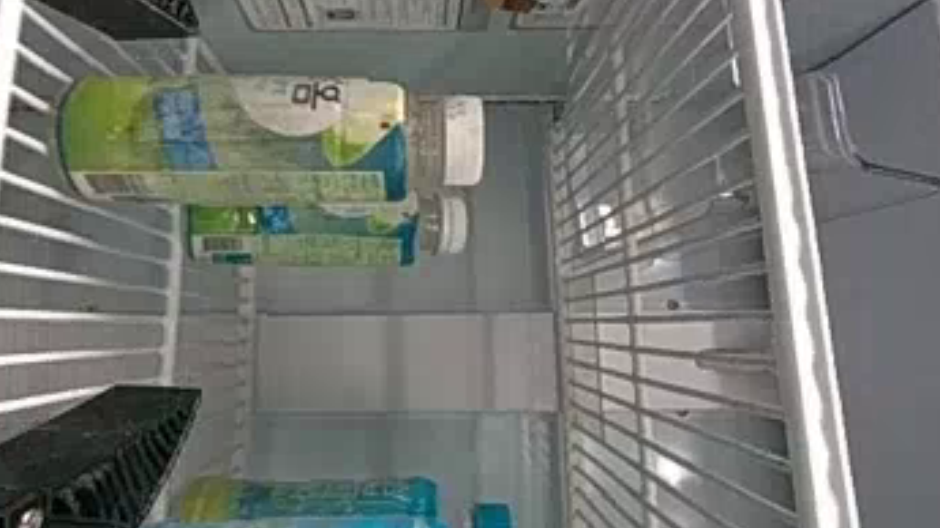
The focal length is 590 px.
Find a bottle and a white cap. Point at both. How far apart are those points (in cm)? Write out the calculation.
Bottle: at (331, 232), depth ≈ 37.3 cm
White cap: at (461, 107), depth ≈ 25.5 cm
Difference across the image ≈ 9.4 cm
Depth difference = 37.3 - 25.5 = 11.8 cm
Distance = sqrt(difference across the image^2 + depth difference^2) = sqrt(9.4^2 + 11.8^2) = 15.1 cm
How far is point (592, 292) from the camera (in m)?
0.44
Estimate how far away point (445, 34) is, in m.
0.42
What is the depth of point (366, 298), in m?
0.54
